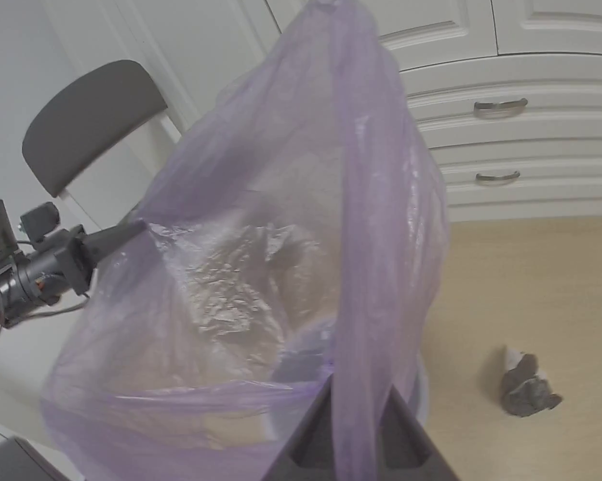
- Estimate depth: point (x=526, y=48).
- Roughly 256mm.
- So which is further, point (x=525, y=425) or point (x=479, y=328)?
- Point (x=479, y=328) is the more distant one.
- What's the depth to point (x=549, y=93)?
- The camera is 280mm from point (x=549, y=93).
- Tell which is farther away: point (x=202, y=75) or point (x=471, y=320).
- It would be point (x=202, y=75).
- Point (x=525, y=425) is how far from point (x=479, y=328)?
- roughly 223mm
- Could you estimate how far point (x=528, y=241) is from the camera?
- Looks like 478mm.
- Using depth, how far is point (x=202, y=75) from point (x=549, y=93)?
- Around 783mm.
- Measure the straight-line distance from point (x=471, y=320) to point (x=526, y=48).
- Looks like 564mm.
